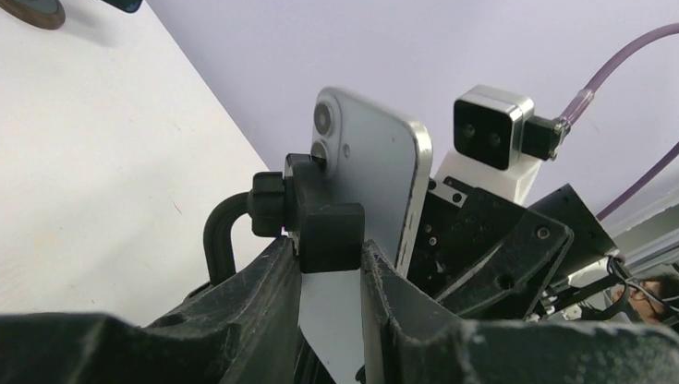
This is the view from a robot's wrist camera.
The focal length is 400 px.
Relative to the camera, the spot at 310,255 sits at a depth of 14 cm.
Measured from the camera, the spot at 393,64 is 71 cm away.
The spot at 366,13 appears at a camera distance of 69 cm.
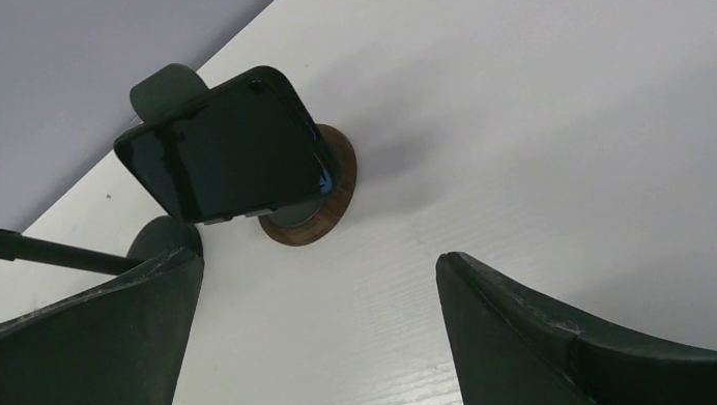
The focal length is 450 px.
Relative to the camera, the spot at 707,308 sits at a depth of 19 cm.
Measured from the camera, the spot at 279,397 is 29 cm away.
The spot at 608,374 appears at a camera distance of 6 cm.
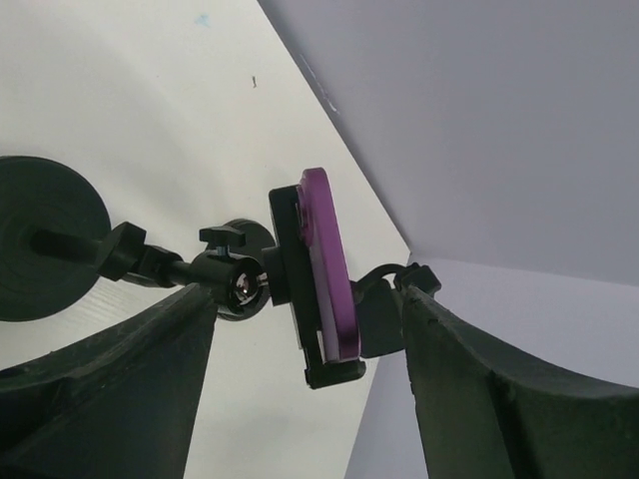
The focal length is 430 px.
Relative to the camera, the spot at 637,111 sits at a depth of 45 cm.
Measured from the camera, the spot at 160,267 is 21 cm away.
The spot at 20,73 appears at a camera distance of 28 cm.
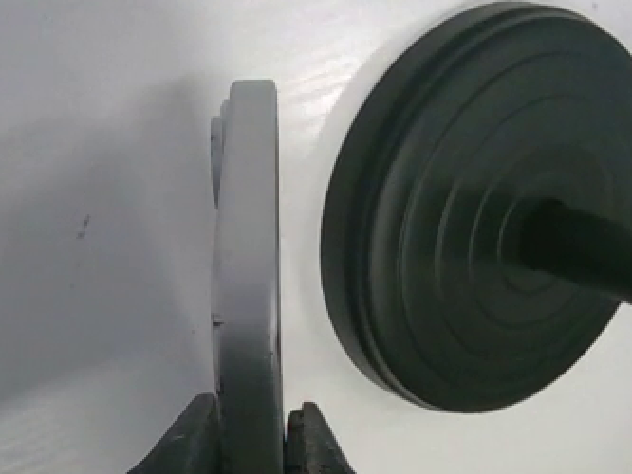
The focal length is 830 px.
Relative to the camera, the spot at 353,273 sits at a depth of 20 cm.
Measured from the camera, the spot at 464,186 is 21 cm away.
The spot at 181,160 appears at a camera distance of 18 cm.
